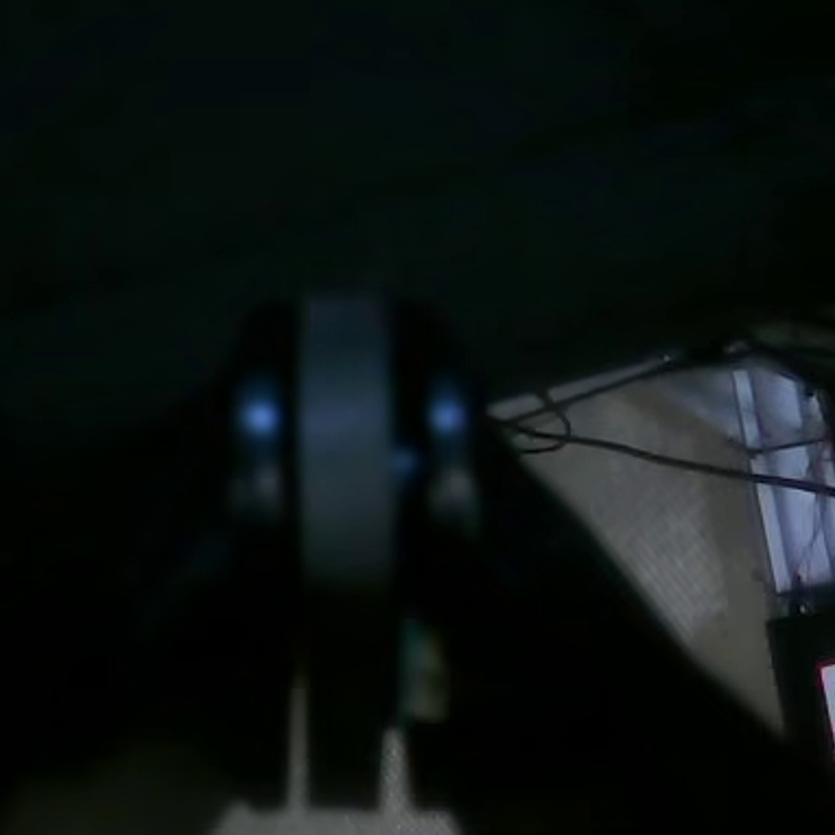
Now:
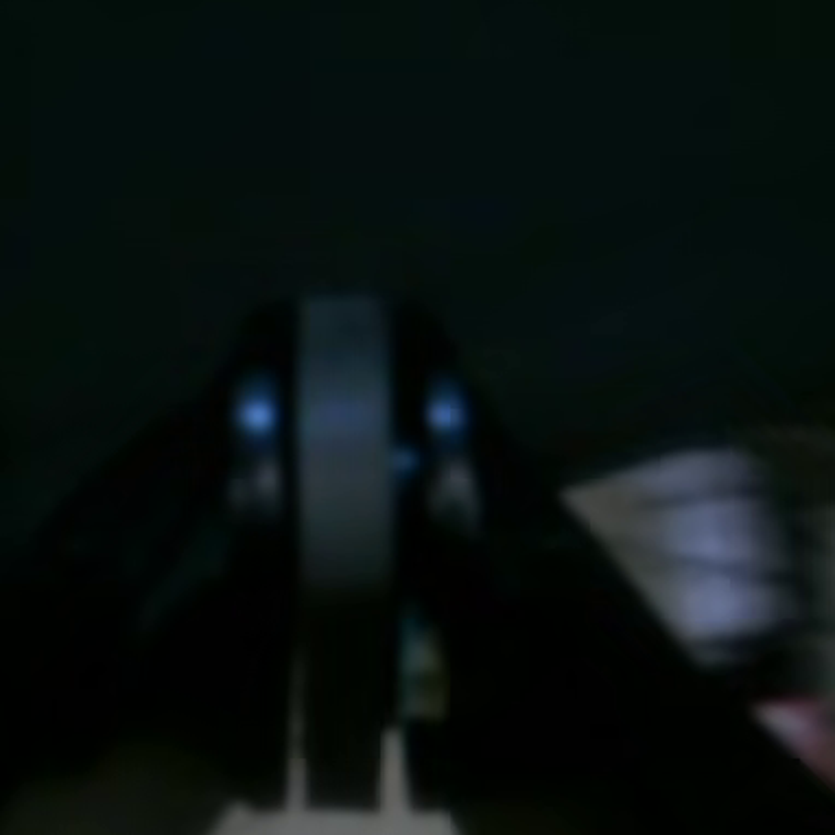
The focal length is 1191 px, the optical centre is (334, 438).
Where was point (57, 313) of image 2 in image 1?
[236, 105]
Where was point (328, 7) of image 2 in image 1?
out of view
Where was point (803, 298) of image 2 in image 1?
out of view
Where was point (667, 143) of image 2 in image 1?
out of view
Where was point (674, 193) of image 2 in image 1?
out of view
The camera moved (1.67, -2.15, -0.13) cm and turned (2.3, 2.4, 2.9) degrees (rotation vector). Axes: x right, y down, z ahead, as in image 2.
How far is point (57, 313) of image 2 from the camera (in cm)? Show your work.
Same point in image 1: (236, 105)
Lens distortion: small
Corrected for the turn = (236, 105) rotated by (-2.3, -2.4, -2.9) degrees = (171, 161)
Disparity in y = 161 - 313 = -152 px
Pixels from centre = 161 - 438 = -277 px
Depth = (focal length * move down - pixels from centre * move ahead) / disparity = (1191 * (-2.15) - (-277) * (-0.13)) / (-152) = (-2560.65 - 36.01) / (-152) = -2596.66 / (-152) = 17.1 cm
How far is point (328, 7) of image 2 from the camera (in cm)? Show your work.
Same point in image 1: out of view, so can't triangulate
Depth by eye ~ 16.4 cm
